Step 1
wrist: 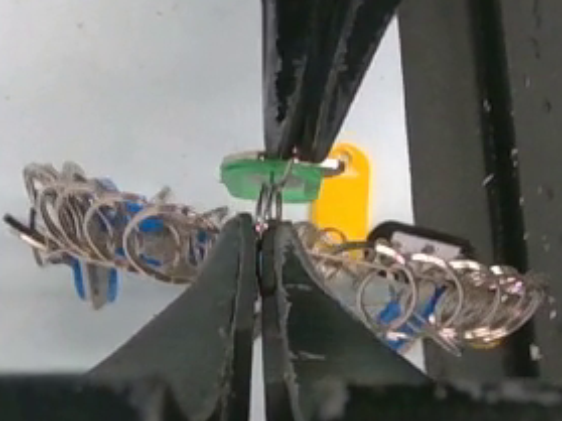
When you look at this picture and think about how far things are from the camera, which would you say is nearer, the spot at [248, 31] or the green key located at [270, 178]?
the green key located at [270, 178]
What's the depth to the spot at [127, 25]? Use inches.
around 12.9 inches
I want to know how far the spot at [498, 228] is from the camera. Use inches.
around 12.8 inches
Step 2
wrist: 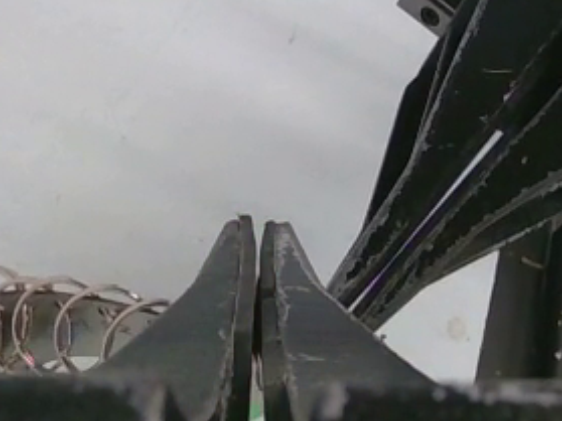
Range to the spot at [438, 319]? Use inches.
around 17.0 inches
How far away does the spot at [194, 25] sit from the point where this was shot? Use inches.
around 18.9 inches
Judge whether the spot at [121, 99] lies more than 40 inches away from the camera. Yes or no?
no
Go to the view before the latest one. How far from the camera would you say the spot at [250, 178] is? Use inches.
around 6.1 inches
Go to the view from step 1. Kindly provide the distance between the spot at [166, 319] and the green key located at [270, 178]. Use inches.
around 2.3 inches
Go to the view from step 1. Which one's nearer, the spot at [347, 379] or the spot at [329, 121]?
the spot at [347, 379]
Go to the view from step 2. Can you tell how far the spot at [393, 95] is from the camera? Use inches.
around 19.9 inches
